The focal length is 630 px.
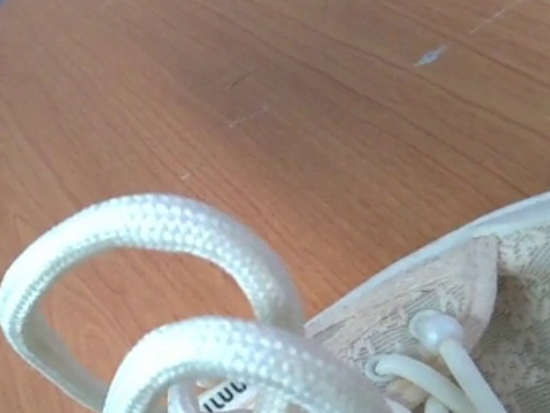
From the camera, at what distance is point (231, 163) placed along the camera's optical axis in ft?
0.984

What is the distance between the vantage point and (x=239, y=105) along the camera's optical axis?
0.319 meters

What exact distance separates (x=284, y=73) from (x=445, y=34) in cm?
7.6

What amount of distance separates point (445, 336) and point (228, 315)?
0.398ft

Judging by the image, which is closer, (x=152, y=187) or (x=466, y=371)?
(x=466, y=371)

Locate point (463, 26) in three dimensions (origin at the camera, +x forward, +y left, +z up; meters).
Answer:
(0.276, -0.075, 0.072)

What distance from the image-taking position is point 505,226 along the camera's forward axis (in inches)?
6.48

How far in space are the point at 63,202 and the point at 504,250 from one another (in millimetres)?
259

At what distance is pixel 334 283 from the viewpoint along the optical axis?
23.7 cm

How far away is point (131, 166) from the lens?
13.25 inches

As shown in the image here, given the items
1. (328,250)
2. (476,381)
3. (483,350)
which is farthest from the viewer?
(328,250)

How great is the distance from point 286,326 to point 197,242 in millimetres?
11

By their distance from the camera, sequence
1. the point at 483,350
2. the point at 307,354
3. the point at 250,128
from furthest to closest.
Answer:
the point at 250,128, the point at 483,350, the point at 307,354

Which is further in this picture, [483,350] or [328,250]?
[328,250]

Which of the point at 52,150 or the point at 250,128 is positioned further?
the point at 52,150

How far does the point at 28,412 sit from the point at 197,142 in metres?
0.155

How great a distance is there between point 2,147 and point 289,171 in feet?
0.796

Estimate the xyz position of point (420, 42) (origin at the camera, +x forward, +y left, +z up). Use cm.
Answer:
(28.4, -6.0, 6.8)

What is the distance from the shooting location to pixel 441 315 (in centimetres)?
15.3

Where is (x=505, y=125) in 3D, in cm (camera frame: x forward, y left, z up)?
(24.1, -8.1, 2.8)

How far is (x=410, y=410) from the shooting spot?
145mm

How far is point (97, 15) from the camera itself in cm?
45.3

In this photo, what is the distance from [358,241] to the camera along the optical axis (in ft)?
0.794
